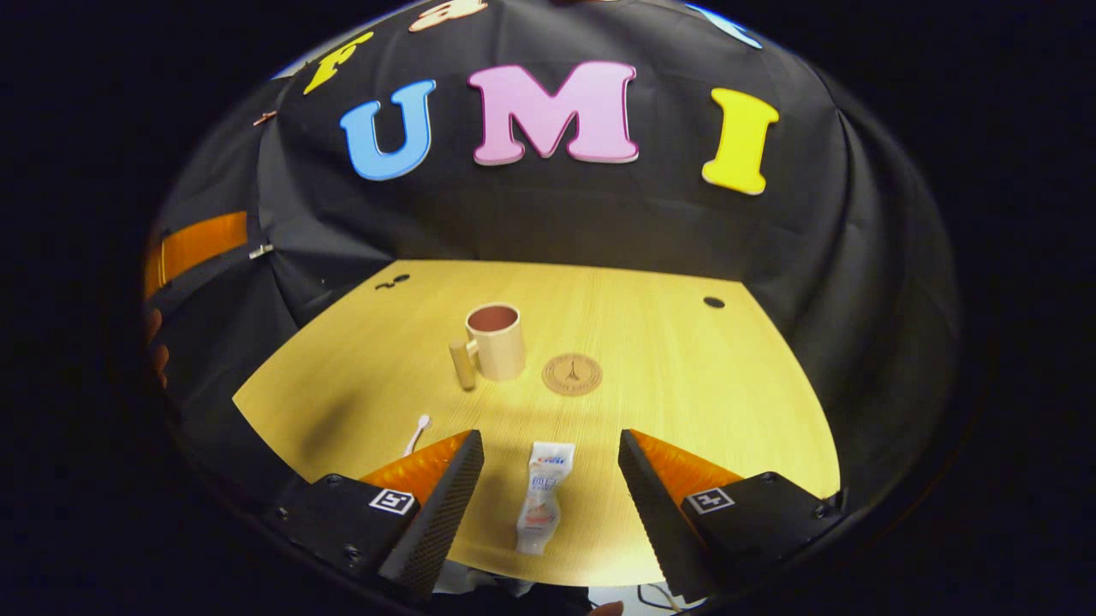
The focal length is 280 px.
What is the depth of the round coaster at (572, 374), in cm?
40.6
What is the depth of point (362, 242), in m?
0.726
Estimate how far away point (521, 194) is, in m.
0.580
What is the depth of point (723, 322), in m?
0.477
